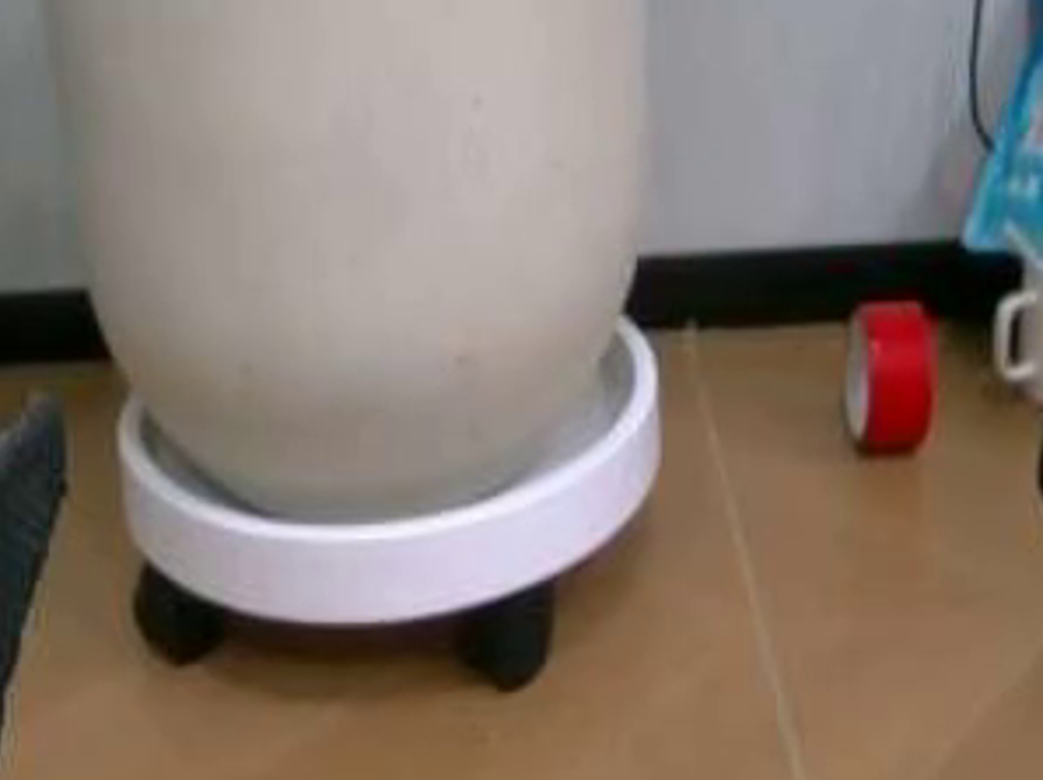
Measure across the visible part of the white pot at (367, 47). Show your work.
Actual size ≈ 34.4 cm
Edges: (54, 47), (642, 47)
Size in pixels = 642 − 54 = 588 px
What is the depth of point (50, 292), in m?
1.210
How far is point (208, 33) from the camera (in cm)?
58.4
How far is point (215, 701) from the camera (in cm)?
73.9
